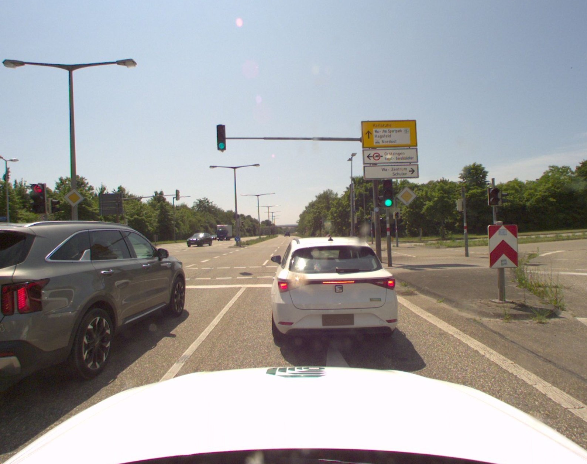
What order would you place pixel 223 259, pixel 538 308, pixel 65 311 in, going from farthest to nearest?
pixel 223 259, pixel 538 308, pixel 65 311

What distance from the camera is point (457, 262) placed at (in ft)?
50.8

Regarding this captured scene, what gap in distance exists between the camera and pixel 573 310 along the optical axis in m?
6.14

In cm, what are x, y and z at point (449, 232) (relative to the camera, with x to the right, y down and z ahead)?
(2441, 4, 5665)

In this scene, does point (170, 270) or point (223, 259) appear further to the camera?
point (223, 259)

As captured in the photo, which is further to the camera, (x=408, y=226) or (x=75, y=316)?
(x=408, y=226)

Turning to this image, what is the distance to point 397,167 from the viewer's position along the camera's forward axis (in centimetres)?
1657

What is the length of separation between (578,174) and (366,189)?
126ft

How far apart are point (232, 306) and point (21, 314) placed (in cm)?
462

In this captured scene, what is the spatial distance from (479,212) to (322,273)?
55.7m

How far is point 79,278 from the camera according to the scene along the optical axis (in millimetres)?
3651

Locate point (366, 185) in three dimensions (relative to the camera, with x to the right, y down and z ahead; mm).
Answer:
(12274, -7736, 60639)

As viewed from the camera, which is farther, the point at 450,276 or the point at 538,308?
the point at 450,276

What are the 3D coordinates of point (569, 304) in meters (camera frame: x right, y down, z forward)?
(5.08, 1.32, 6.66)

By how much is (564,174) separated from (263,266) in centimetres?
6351

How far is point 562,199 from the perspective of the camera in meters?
56.6

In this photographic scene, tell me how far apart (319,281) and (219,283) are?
708 cm

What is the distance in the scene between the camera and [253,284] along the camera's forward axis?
1064 cm

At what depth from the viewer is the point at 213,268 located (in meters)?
15.8

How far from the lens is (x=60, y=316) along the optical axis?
335 cm

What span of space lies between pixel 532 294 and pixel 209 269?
11810 mm

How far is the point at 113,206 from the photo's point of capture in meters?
40.3

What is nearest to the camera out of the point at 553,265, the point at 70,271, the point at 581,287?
the point at 70,271
